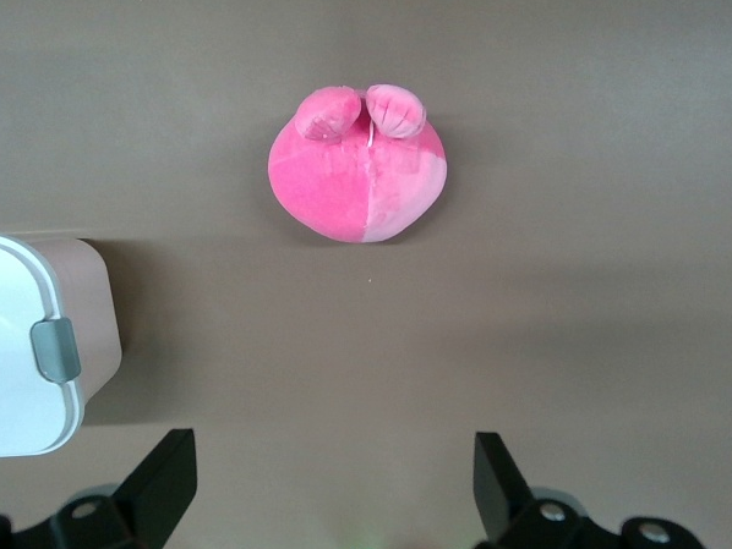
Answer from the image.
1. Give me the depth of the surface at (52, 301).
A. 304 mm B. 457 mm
B
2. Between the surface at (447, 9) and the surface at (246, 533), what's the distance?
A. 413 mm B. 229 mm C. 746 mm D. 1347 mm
C
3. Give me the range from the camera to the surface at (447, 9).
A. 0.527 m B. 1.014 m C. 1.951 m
A
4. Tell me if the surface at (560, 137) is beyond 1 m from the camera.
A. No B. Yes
A
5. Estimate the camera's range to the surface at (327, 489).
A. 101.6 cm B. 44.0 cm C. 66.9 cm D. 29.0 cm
C
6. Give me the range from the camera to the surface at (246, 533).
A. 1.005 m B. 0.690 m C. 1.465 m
B
